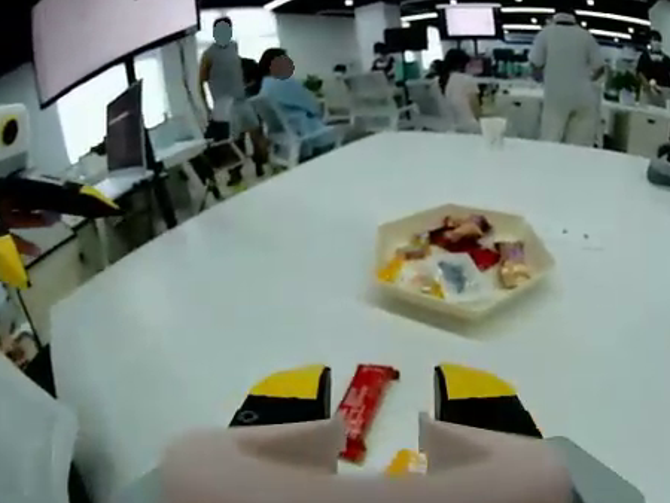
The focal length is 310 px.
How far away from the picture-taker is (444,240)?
37.6 centimetres

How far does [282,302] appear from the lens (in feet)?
1.178

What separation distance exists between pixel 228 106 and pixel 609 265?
2789 mm

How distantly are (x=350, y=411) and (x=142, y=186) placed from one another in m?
0.719

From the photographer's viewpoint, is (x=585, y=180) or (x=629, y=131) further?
(x=629, y=131)

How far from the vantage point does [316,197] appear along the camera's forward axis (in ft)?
2.065

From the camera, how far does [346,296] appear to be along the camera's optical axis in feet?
1.145

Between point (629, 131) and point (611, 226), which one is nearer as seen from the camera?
point (611, 226)

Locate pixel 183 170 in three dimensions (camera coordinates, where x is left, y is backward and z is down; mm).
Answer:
(1092, -2011, -541)

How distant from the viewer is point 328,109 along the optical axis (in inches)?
131.04

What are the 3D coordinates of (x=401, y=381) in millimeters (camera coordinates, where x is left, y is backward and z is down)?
(-51, -240, 108)

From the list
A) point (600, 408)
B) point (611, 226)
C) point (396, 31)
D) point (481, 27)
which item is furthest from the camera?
point (396, 31)

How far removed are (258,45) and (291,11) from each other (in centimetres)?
95.3

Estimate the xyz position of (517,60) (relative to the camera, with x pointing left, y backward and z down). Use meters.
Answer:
(-2.969, -3.907, -3.199)

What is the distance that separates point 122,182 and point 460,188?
817 millimetres

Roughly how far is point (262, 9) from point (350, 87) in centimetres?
362.9

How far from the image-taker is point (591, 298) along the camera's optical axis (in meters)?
0.250

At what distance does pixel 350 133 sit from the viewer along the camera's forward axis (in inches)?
80.30

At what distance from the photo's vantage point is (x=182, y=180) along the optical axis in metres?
2.175

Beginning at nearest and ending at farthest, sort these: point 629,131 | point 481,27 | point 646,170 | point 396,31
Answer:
point 646,170
point 629,131
point 481,27
point 396,31

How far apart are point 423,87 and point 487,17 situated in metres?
1.090

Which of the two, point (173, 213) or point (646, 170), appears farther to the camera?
point (173, 213)

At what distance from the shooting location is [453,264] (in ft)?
1.074
